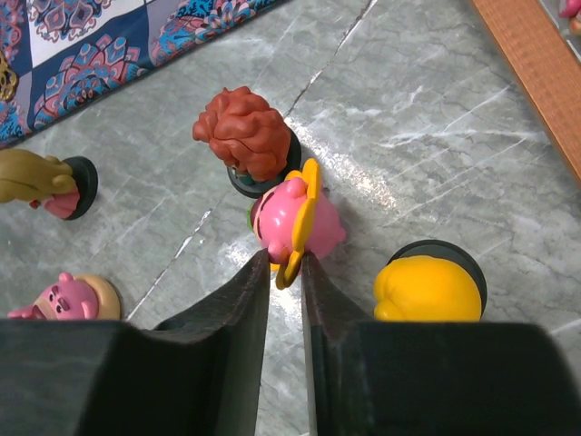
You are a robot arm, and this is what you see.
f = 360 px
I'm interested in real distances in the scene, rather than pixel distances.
The spot at pixel 379,37 is how far from the spot at pixel 64,346? Roughly is fine.
=> 0.21 m
Give the depth of the spot at pixel 379,37 relative to the camera. Roughly is fine.
=> 0.20 m
Which one is more distant from the lens: the spot at pixel 359,109 or the spot at pixel 546,262?
=> the spot at pixel 359,109
How far into the scene is the spot at pixel 501,116, counting from the camera? Roughly is fine.
=> 0.17 m
